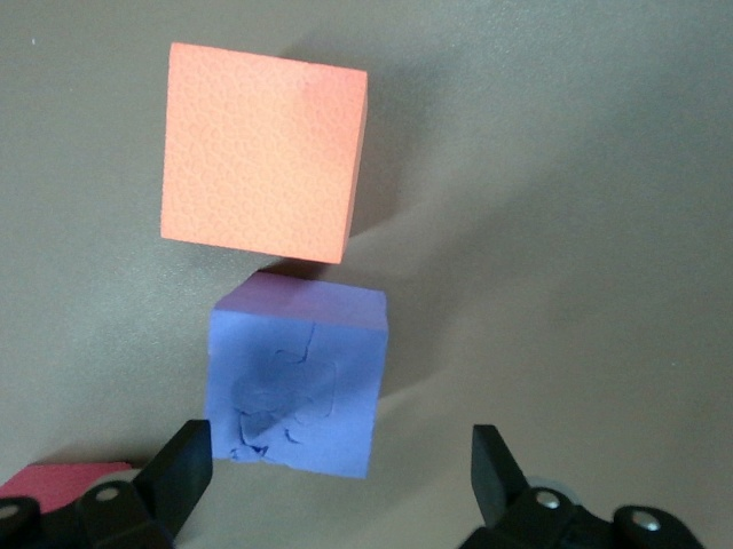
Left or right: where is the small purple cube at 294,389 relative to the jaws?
left
